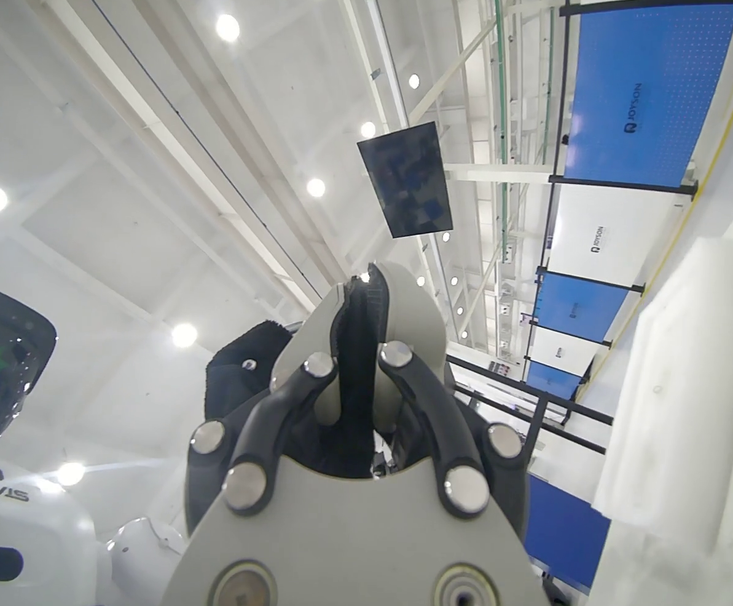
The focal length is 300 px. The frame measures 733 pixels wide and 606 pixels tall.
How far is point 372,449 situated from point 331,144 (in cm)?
492.3

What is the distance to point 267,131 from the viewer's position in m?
3.570

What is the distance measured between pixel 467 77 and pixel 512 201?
241.3cm

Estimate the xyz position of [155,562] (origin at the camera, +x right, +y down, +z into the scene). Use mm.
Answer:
(-262, 322, 354)

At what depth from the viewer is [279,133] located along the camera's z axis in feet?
12.274

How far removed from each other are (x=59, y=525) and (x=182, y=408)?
4697 mm

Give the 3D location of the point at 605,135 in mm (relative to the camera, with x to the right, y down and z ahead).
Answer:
(2152, -1504, 2421)

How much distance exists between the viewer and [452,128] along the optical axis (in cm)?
560.3

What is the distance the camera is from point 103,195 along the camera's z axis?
3.020 m

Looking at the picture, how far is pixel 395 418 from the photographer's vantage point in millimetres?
96

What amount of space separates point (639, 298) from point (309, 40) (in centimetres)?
535.1

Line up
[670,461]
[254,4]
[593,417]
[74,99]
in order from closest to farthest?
[670,461] < [593,417] < [74,99] < [254,4]

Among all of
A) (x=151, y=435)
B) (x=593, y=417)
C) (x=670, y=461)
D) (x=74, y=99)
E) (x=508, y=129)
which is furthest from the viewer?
(x=508, y=129)

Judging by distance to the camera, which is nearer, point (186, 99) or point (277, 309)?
point (186, 99)

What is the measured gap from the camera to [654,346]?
14.99 inches

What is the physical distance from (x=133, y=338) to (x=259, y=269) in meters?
1.727

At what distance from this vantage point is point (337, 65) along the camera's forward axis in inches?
154.74

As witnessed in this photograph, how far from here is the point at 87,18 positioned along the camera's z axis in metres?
2.063

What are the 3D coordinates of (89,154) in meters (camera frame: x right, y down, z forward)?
(-2.902, -1.536, 2.828)

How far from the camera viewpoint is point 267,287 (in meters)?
4.692

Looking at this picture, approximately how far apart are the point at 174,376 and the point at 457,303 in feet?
19.757
